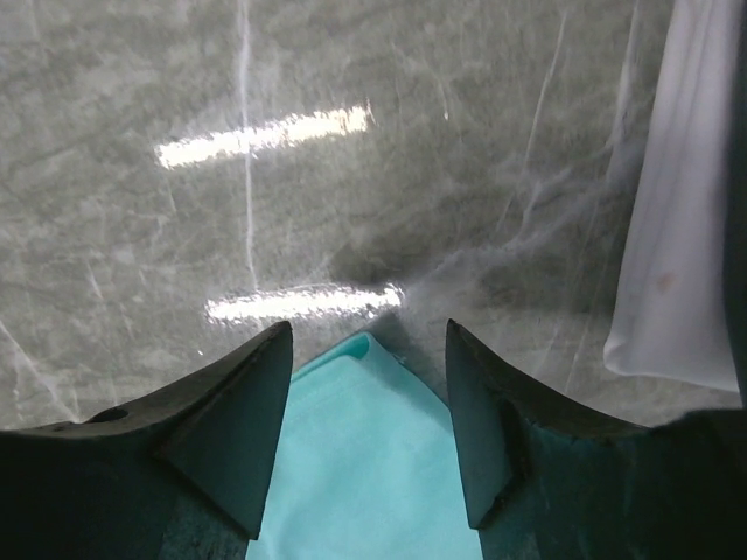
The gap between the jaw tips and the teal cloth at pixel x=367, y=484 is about 9.5 cm.
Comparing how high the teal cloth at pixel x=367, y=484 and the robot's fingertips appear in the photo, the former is lower.
